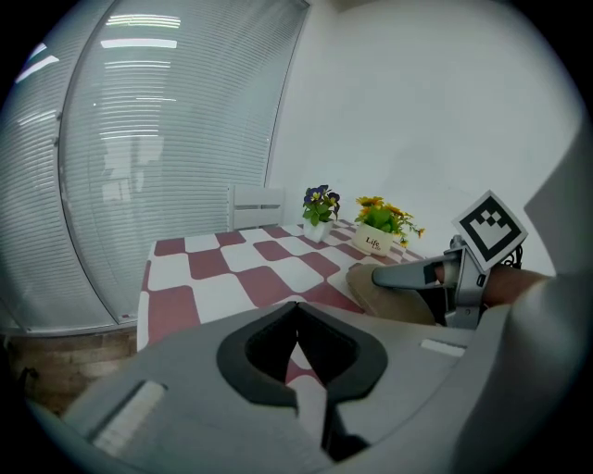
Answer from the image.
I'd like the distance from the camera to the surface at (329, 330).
7.1 cm
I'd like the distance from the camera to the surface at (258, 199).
75.6 cm
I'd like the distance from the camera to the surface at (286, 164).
81.6 cm
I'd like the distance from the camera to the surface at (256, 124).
60.9 cm
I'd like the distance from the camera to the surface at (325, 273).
27.2 cm
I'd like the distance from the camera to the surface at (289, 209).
100.2 cm
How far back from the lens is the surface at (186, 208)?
57.3 cm
